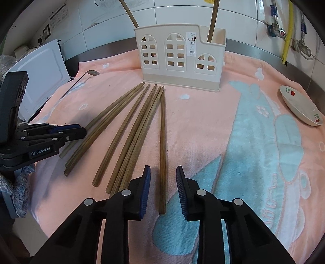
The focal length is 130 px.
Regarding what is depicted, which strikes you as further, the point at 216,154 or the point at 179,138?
the point at 179,138

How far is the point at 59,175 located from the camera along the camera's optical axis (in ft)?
0.441

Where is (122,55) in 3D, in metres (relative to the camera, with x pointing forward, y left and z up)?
(0.357, 0.141, 0.292)

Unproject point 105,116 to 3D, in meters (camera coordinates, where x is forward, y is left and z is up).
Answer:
(0.211, 0.104, 0.040)

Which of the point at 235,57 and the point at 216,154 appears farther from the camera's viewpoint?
the point at 235,57

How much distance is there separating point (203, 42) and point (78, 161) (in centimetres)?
28.5

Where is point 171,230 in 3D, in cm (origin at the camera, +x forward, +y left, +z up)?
(9.3, -0.9, -8.6)

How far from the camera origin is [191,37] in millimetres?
166

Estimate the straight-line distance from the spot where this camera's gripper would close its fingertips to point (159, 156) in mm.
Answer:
24

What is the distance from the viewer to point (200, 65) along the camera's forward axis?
0.682ft

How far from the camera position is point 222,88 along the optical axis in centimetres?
25.3

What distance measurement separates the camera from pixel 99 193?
121mm

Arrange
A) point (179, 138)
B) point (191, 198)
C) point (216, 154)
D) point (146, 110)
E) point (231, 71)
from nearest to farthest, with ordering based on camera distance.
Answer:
1. point (191, 198)
2. point (216, 154)
3. point (179, 138)
4. point (146, 110)
5. point (231, 71)

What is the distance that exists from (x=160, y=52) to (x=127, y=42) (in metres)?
0.221

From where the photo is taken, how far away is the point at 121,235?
0.143ft

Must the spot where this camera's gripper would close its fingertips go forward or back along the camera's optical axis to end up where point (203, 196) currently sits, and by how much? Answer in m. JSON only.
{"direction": "back", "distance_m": 0.057}

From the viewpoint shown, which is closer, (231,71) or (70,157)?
(70,157)

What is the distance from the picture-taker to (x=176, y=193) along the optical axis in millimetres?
118

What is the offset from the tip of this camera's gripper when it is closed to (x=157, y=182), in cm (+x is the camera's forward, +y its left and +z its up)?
(-0.2, 0.6, -1.1)

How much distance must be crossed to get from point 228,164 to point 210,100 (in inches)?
5.33

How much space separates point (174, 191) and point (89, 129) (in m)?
0.171

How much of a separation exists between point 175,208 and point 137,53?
1.378ft

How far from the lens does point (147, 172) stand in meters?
0.110

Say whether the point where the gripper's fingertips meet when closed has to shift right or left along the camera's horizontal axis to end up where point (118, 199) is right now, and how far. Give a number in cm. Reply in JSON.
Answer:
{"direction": "left", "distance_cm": 2.9}

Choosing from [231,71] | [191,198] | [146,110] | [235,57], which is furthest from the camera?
[231,71]

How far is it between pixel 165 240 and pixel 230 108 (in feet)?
0.740

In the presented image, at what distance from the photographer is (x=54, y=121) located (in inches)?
8.84
